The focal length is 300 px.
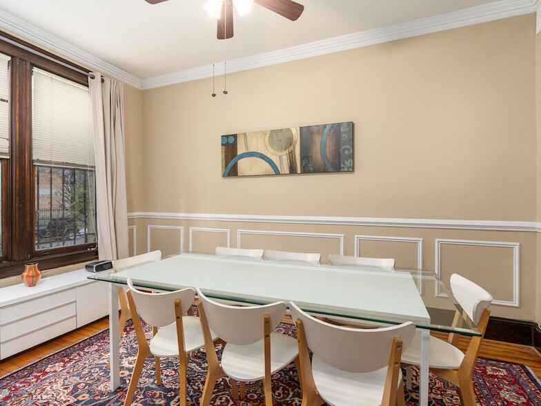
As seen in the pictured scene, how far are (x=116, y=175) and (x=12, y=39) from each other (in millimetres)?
1559

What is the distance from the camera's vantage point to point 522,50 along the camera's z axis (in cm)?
257

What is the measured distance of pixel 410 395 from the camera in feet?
6.30

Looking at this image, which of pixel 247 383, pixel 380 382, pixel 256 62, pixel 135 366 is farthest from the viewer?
pixel 256 62

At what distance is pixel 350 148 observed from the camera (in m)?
3.05

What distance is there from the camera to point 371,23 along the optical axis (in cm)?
284

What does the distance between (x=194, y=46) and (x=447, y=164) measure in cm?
281

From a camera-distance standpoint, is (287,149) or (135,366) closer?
(135,366)

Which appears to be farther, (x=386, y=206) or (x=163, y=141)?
(x=163, y=141)

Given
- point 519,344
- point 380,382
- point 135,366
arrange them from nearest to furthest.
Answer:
point 380,382
point 135,366
point 519,344

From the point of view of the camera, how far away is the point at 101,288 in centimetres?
299

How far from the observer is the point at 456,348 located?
5.41ft

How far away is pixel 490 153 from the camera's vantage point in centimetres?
267

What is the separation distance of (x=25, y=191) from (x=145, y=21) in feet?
6.41

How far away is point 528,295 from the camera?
259 cm

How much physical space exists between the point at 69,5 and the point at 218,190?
2.20 meters

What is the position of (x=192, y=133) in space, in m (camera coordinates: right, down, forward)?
(-1.02, -0.90, 3.81)

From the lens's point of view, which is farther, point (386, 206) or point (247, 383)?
point (386, 206)

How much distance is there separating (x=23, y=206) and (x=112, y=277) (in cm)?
169

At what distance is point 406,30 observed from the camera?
113 inches

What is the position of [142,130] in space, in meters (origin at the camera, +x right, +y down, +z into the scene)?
(-1.80, -1.02, 4.12)

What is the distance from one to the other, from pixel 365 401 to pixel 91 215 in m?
3.38

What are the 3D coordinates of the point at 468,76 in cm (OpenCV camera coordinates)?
(175, -113, 272)
